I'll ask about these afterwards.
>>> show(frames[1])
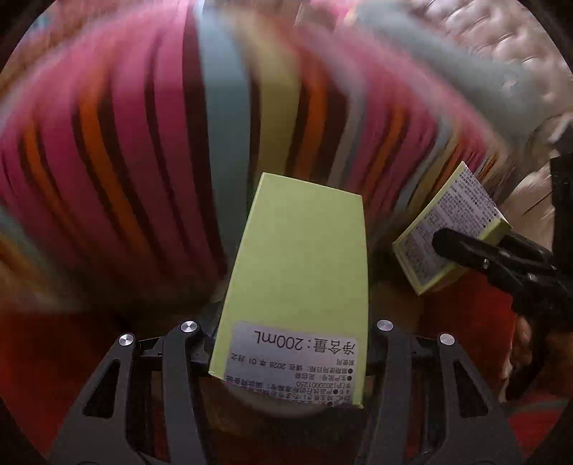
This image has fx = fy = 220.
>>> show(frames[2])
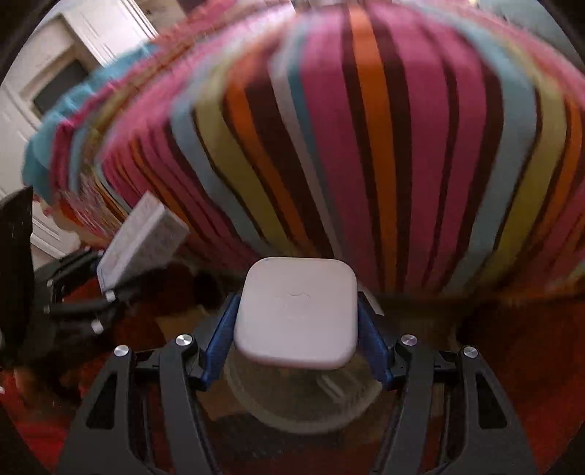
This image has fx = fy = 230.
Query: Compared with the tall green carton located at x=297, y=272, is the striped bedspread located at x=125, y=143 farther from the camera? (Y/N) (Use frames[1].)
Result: Y
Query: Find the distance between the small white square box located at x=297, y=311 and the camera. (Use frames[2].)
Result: Roughly 4.0 in
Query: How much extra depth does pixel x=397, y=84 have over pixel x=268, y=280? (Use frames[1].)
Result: Roughly 4.1 in
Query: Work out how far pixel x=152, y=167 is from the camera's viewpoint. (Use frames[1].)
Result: Roughly 5.7 in
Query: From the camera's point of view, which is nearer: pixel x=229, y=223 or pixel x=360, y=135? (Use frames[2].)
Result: Pixel x=360, y=135
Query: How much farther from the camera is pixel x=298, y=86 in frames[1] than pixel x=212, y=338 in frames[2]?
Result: 2.3 in
